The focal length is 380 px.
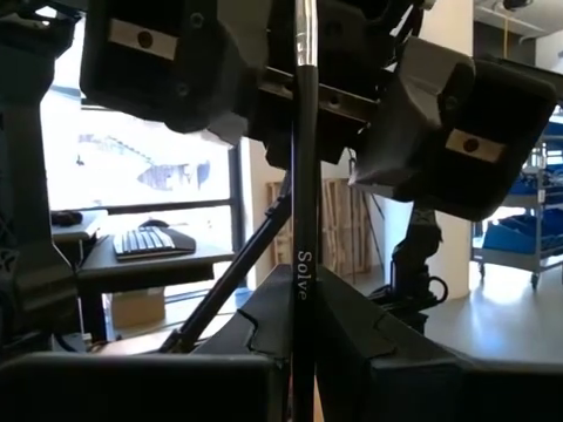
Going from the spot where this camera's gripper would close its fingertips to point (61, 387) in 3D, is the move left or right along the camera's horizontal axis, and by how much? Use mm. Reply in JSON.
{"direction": "left", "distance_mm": 25}

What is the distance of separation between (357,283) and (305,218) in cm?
370.3

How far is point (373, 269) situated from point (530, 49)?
3.62 m

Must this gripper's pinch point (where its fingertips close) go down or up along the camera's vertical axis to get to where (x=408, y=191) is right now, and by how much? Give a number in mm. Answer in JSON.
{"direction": "up", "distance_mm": 28}

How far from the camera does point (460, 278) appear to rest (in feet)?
10.73

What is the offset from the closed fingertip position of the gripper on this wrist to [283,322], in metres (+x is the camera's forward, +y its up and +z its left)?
(-0.040, 0.000, 0.004)

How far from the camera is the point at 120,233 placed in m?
1.11

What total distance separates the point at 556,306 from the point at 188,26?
3.55 metres

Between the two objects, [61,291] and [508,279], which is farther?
[508,279]

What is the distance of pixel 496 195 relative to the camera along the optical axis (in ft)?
0.55

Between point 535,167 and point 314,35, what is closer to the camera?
point 314,35

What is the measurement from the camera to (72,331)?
17.26 inches

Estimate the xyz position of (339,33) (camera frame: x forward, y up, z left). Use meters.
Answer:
(0.165, 0.076, -0.025)

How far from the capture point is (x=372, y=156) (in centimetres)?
14.9

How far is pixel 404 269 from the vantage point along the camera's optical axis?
0.69 metres

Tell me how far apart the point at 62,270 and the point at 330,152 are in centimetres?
35.2

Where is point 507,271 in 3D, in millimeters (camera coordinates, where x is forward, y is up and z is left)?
(3568, -555, -2067)

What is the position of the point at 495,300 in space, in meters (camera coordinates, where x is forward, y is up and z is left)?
(3.097, -0.717, -1.705)

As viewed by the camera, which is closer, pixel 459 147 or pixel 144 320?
pixel 459 147

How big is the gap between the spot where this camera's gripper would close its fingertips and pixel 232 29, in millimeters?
85

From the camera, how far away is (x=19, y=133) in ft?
1.19

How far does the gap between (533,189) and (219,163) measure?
2.77 meters

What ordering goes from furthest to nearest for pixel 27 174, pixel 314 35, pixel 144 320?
pixel 144 320 > pixel 27 174 > pixel 314 35

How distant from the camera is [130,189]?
305.6 centimetres

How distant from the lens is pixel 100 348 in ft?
1.74

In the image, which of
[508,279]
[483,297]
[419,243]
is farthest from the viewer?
[508,279]

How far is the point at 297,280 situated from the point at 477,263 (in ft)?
12.96
